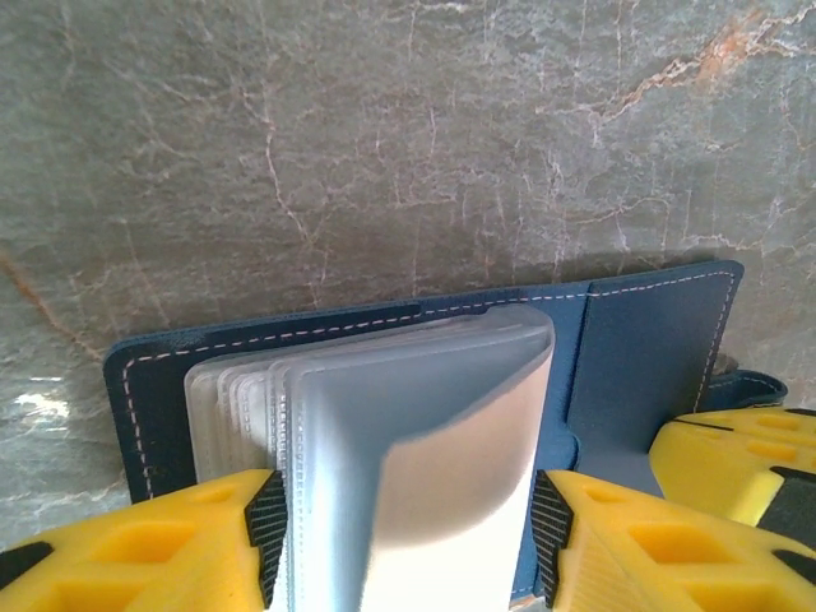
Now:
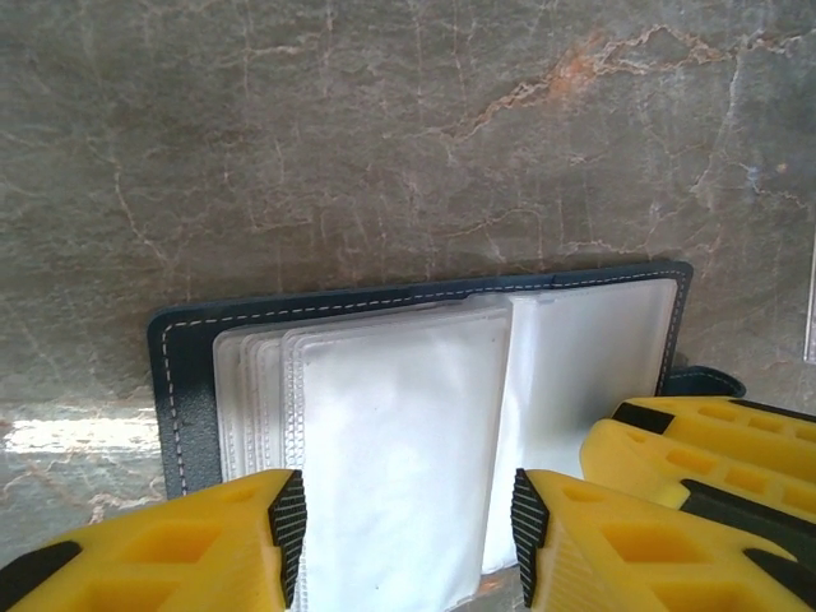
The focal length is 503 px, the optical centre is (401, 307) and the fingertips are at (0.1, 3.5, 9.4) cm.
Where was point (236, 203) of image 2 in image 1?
[384, 175]
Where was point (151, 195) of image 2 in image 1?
[300, 162]
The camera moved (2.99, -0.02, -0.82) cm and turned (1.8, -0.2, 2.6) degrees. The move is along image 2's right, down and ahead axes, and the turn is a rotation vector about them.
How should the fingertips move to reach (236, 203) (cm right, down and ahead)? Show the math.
In image 1: (384, 175)
Lens distortion: small
Corrected for the turn = (384, 175) rotated by (-1.8, 0.2, -2.6) degrees = (380, 193)
Shift in x = 380 − 236 = 144 px
Pixels from centre = 380 − 401 = -21 px
Depth = (focal length × move right − pixels from centre × move ahead) ÷ shift = (503 × 2.99 − (-21) × (-0.82)) ÷ 144 = (1503.97 − 17.22) ÷ 144 = 1486.75 ÷ 144 = 10.3 cm
Right of the camera = (x − centre x) × depth ÷ focal length = (236 − 401) × 10.3 ÷ 503 = -3.4 cm
Down from the camera = (y − centre y) × depth ÷ focal length = (203 − 307) × 10.3 ÷ 503 = -2.1 cm
Offset = (right, down, depth) − fingertips = (-3.4, -2.1, 10.3) − (0.1, 3.5, 9.4) = (-3.5, -5.6, 0.9) cm
If I closed now, would that point be between the fingertips? no
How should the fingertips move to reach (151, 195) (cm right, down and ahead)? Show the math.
In image 1: (300, 162)
Lens distortion: small
Corrected for the turn = (300, 162) rotated by (-1.8, 0.2, -2.6) degrees = (297, 184)
Shift in x = 297 − 151 = 146 px
Pixels from centre = 297 − 401 = -104 px
Depth = (focal length × move right − pixels from centre × move ahead) ÷ shift = (503 × 2.99 − (-104) × (-0.82)) ÷ 146 = (1503.97 − 85.28) ÷ 146 = 1418.69 ÷ 146 = 9.7 cm
Right of the camera = (x − centre x) × depth ÷ focal length = (151 − 401) × 9.7 ÷ 503 = -4.8 cm
Down from the camera = (y − centre y) × depth ÷ focal length = (195 − 307) × 9.7 ÷ 503 = -2.2 cm
Offset = (right, down, depth) − fingertips = (-4.8, -2.2, 9.7) − (0.1, 3.5, 9.4) = (-4.9, -5.7, 0.3) cm
If I closed now, would that point be between the fingertips? no
